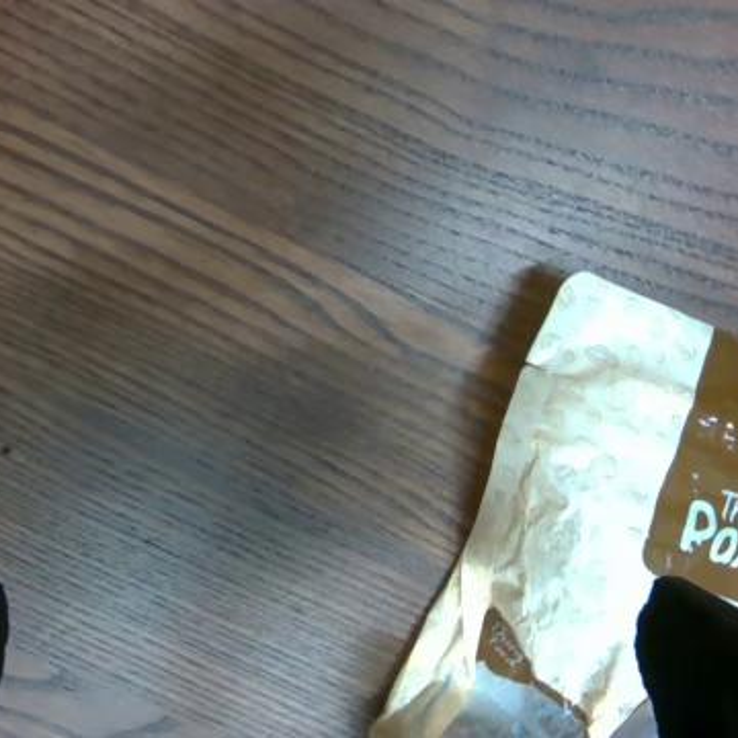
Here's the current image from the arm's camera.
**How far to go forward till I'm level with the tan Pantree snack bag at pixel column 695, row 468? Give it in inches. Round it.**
About 3 inches

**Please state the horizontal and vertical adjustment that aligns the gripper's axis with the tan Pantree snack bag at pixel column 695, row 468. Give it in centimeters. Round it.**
10 centimeters right, 3 centimeters down

